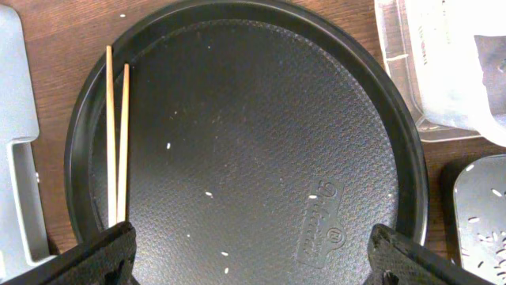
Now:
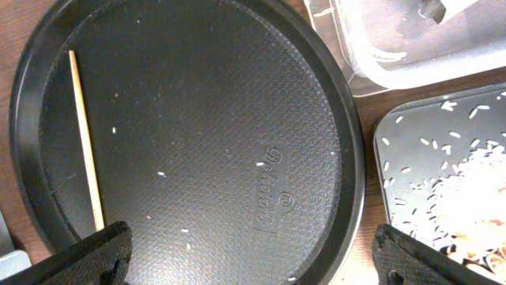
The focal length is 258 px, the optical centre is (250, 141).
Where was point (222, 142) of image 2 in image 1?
[276, 170]
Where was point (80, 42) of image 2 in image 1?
[148, 59]
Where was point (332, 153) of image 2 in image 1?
[389, 196]
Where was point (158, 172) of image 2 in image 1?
[206, 192]
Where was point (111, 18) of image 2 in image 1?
[183, 41]
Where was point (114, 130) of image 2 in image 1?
[168, 145]
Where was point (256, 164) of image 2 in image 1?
[309, 196]
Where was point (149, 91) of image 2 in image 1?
[209, 113]
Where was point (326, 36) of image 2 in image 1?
[398, 80]
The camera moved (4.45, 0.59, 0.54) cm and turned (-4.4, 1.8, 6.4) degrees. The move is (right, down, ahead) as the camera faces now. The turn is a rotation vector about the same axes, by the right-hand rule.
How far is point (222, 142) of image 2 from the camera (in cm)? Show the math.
In image 1: (276, 170)
Lens distortion: small
Without the rotation = (276, 170) rotated by (4.4, -1.8, -6.4) degrees = (270, 147)
Parallax in x = 270 - 222 = 48 px
Pixels from centre = 270 - 250 = 20 px
Depth = (focal length * move right - pixels from centre * move ahead) / parallax = (258 * 4.45 - 20 * 0.54) / 48 = (1148.1 - 10.8) / 48 = 1137.3 / 48 = 23.7 cm
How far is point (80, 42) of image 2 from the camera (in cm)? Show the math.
In image 1: (148, 59)
Lens distortion: small
Without the rotation = (148, 59) rotated by (4.4, -1.8, -6.4) degrees = (126, 48)
Parallax in x = 126 - 80 = 46 px
Pixels from centre = 126 - 250 = -124 px
Depth = (focal length * move right - pixels from centre * move ahead) / parallax = (258 * 4.45 - (-124) * 0.54) / 46 = (1148.1 - (-66.96)) / 46 = 1215.06 / 46 = 26.4 cm
